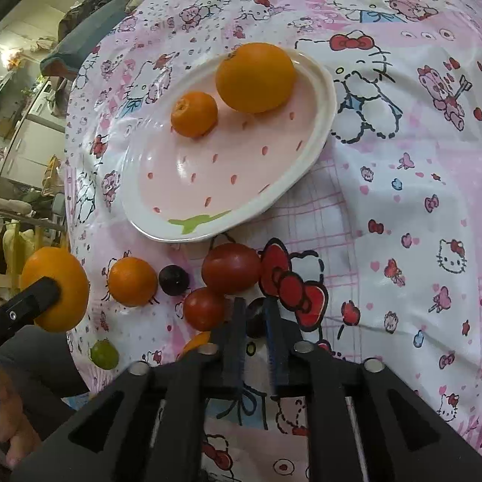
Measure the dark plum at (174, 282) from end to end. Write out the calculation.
Physical span ≈ 2.4 cm
Endpoints: (174, 264), (174, 296)
Apparent span = 296 − 264 = 32 px
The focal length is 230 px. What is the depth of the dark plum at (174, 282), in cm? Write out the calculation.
Distance = focal length × physical span / apparent span = 230 × 2.4 / 32 = 17.2 cm
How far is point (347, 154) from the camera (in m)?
0.120
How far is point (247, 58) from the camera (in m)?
0.119
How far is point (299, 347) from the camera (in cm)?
8.1
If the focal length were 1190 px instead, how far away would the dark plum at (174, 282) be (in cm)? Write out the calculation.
Distance = focal length × physical span / apparent span = 1190 × 2.4 / 32 = 89.2 cm
